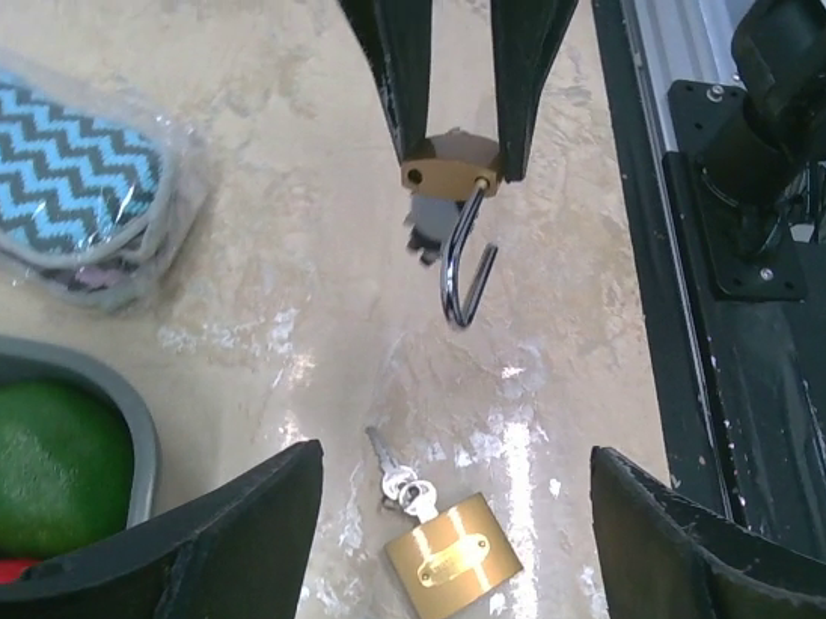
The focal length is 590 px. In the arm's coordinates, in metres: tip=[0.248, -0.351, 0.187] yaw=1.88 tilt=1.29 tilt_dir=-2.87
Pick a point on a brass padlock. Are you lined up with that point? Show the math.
Brass padlock: pixel (455, 556)
Where the gripper would land if lowered vertically: (426, 552)
Error right in the image ≈ 0.015 m
Error up in the image ≈ -0.002 m
Image right, in the arm's axes = (cos(yaw), sin(yaw)) = (cos(1.88), sin(1.88)) = (-0.304, 0.953)
Image up, in the arm's axes = (-sin(yaw), cos(yaw)) = (-0.953, -0.304)
Move = error right · image right + error up · image up = 0.015 · (-0.304, 0.953) + (-0.002) · (-0.953, -0.304) = (-0.003, 0.015) m
New position = tip + move = (0.248, -0.351) + (-0.003, 0.015) = (0.245, -0.336) m
Distance to move = √((-0.003)² + 0.015²) = 0.015 m
Lined up (within 0.02 m)? 0.015 < 0.02, so yes
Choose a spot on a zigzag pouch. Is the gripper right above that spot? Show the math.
Zigzag pouch: pixel (83, 184)
Where the gripper would land if lowered vertically: (426, 552)
Error right in the image ≈ -0.177 m
Error up in the image ≈ 0.163 m
Image right, in the arm's axes = (cos(yaw), sin(yaw)) = (cos(1.88), sin(1.88)) = (-0.304, 0.953)
Image up, in the arm's axes = (-sin(yaw), cos(yaw)) = (-0.953, -0.304)
Move = error right · image right + error up · image up = -0.177 · (-0.304, 0.953) + 0.163 · (-0.953, -0.304) = (-0.102, -0.218) m
New position = tip + move = (0.248, -0.351) + (-0.102, -0.218) = (0.146, -0.569) m
Distance to move = √((-0.102)² + (-0.218)²) = 0.241 m
Lined up (within 0.02 m)? 0.241 ≥ 0.02, so no
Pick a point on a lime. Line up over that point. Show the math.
Lime: pixel (64, 445)
Where the gripper would land if lowered vertically: (426, 552)
Error right in the image ≈ -0.149 m
Error up in the image ≈ 0.032 m
Image right, in the arm's axes = (cos(yaw), sin(yaw)) = (cos(1.88), sin(1.88)) = (-0.304, 0.953)
Image up, in the arm's axes = (-sin(yaw), cos(yaw)) = (-0.953, -0.304)
Move = error right · image right + error up · image up = -0.149 · (-0.304, 0.953) + 0.032 · (-0.953, -0.304) = (0.015, -0.152) m
New position = tip + move = (0.248, -0.351) + (0.015, -0.152) = (0.263, -0.503) m
Distance to move = √(0.015² + (-0.152)²) = 0.153 m
Lined up already (within 0.02 m)? 0.153 ≥ 0.02, so no
